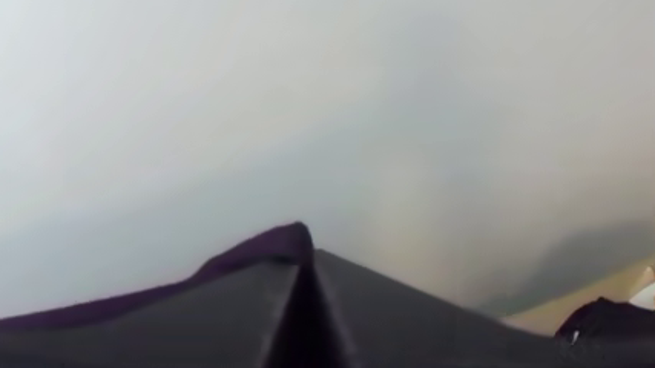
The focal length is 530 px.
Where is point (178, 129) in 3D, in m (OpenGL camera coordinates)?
(-0.154, 0.055, -0.531)

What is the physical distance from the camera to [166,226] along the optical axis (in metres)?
0.600

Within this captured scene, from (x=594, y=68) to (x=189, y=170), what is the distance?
46.4 centimetres

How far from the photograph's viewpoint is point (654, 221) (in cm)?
66.7

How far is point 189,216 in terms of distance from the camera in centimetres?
59.4

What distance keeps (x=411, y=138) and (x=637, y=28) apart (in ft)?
0.960

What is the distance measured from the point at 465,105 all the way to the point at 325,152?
0.514 feet

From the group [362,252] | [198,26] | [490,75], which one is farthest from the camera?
[362,252]

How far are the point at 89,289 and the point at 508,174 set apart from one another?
55.7cm

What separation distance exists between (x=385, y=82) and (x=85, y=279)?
463mm

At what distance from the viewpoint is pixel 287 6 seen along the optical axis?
467 millimetres

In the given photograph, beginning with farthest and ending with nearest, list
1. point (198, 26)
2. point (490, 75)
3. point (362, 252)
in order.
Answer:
point (362, 252) → point (490, 75) → point (198, 26)

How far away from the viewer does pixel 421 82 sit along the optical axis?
0.521 metres

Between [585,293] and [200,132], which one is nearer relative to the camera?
[200,132]

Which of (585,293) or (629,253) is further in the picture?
(629,253)

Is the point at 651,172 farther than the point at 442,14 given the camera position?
Yes

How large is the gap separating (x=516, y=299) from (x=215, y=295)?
0.725 m

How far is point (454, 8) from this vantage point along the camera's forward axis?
1.574ft

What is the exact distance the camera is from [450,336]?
5.6 cm

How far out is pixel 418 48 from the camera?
500mm

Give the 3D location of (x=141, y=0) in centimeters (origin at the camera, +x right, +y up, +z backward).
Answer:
(-17.4, 16.9, -45.1)

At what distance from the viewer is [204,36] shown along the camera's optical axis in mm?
477

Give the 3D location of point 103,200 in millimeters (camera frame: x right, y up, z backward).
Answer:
(-259, -23, -575)
